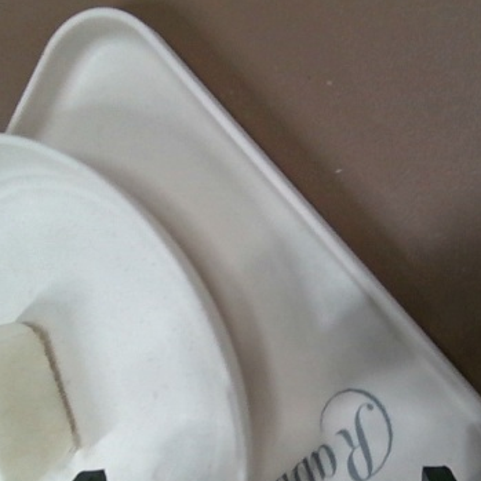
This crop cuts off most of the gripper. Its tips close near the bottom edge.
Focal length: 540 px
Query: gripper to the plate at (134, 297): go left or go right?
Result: left
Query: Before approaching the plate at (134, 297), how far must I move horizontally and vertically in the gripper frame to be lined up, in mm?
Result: left: 52 millimeters, then up: 50 millimeters
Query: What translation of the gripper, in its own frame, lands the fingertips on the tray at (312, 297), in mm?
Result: right: 14 millimeters, then up: 54 millimeters, then forward: 12 millimeters
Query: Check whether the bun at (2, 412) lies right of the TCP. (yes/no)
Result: no
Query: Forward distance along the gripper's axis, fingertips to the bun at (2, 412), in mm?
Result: 48 millimeters
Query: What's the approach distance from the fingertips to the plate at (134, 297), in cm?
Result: 5 centimeters
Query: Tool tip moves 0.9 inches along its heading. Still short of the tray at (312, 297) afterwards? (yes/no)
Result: no
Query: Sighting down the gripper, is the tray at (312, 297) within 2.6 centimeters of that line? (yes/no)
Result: no
